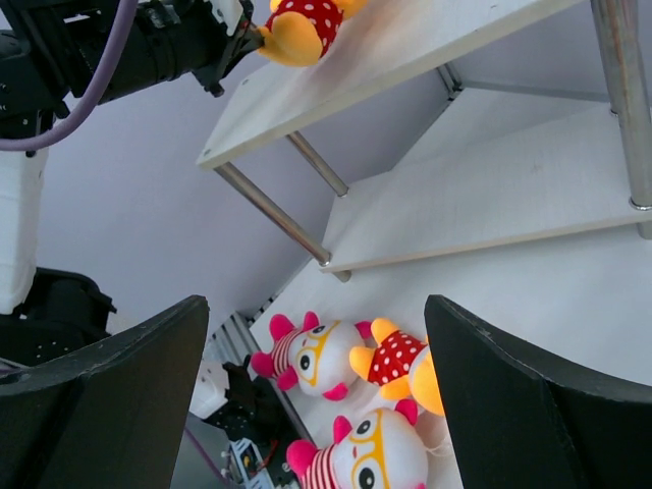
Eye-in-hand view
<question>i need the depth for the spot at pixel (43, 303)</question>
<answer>It's roughly 409 millimeters from the lens.</answer>
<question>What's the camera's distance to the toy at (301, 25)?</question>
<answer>It's about 402 millimeters away.</answer>
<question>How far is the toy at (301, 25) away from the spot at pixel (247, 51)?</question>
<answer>Approximately 62 millimeters.</answer>
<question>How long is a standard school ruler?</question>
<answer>About 30 cm (12 inches)</answer>
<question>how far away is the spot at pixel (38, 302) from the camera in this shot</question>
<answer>It's roughly 411 millimeters from the lens.</answer>
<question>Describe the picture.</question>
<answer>A gripper's dark fingers frame pink-and-white and orange plush toys below a white shelf with metal posts, while another robot arm holds an orange plush toy in a red polka-dot outfit at the top.</answer>
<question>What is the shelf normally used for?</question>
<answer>Storing or displaying things</answer>
